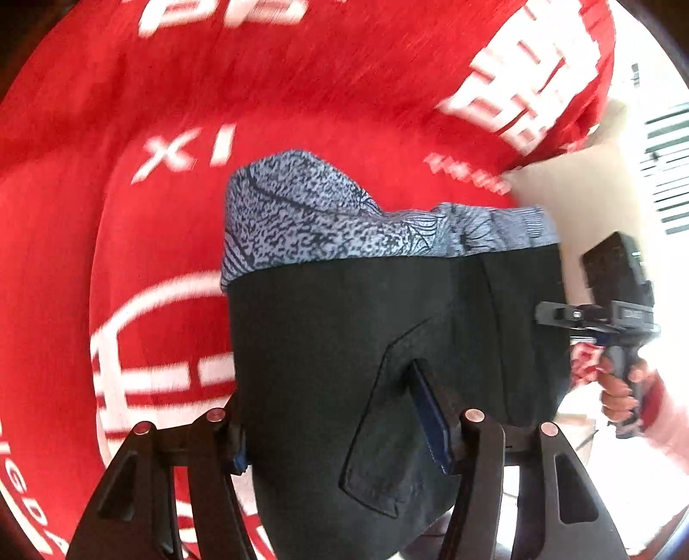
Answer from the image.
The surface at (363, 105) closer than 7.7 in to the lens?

No

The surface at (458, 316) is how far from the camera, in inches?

6.3 in

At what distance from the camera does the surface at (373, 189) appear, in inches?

10.2 in

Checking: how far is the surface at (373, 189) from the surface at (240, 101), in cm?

17.0 cm

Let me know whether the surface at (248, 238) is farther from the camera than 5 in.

No

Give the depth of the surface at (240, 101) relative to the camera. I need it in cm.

20.4 cm

